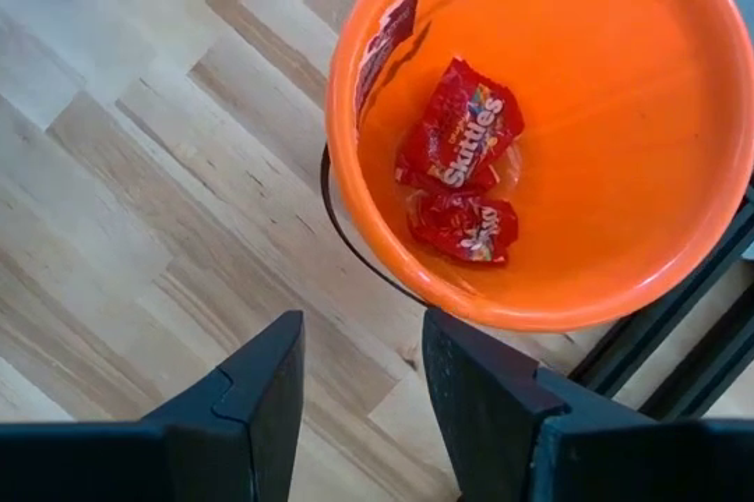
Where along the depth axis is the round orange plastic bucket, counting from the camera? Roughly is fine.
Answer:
Approximately 212 millimetres
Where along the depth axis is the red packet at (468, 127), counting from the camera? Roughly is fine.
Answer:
Approximately 277 millimetres
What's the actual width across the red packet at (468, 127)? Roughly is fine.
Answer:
Approximately 53 millimetres
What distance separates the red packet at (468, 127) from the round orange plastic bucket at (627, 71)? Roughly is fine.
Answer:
Approximately 86 millimetres
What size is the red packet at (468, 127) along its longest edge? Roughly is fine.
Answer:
Approximately 75 millimetres
